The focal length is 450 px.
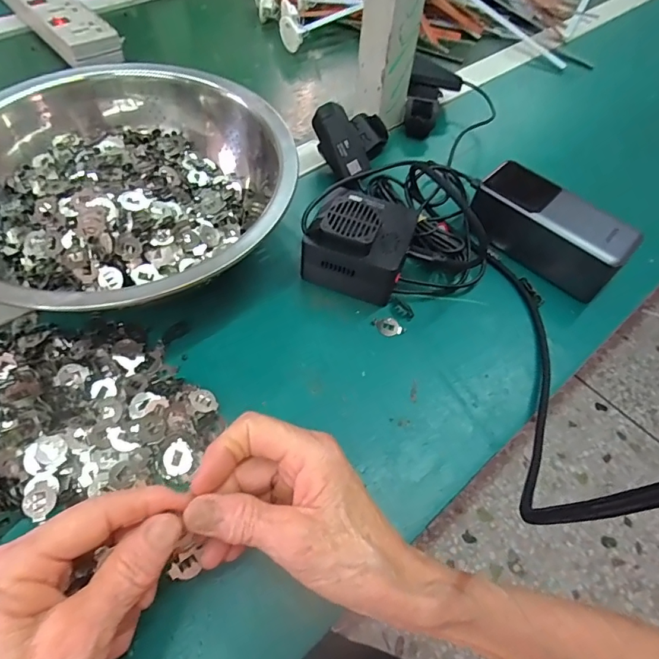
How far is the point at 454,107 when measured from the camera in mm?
541

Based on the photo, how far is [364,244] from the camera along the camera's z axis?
12.83 inches

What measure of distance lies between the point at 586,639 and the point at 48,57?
0.793 metres

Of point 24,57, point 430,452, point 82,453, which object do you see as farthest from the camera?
point 24,57

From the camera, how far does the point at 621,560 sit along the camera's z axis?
0.977m

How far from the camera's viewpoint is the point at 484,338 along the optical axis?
1.175 ft

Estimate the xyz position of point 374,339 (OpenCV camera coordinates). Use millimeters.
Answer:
(34, 8, 348)

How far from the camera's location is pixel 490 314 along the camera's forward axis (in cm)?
37.2

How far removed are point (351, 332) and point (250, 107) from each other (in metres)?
0.209

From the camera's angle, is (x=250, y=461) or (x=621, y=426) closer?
(x=250, y=461)

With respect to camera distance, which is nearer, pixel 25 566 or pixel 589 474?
pixel 25 566

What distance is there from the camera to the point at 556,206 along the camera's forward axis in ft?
1.220

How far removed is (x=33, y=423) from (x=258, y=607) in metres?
0.174

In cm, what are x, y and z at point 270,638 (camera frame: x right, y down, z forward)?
(-3.1, 16.3, 23.9)

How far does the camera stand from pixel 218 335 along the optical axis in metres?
0.345

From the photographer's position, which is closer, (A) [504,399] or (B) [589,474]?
(A) [504,399]

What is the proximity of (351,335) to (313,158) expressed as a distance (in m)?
0.217

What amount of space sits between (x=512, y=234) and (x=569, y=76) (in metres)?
0.364

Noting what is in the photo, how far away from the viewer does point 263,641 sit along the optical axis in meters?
0.238

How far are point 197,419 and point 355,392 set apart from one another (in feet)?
0.358

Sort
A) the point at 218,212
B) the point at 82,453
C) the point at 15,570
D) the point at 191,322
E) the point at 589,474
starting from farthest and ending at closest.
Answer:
1. the point at 589,474
2. the point at 218,212
3. the point at 191,322
4. the point at 82,453
5. the point at 15,570

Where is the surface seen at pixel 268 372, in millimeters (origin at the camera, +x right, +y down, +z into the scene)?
(-44, 31, 330)

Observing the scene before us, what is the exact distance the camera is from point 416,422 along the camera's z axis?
0.312m
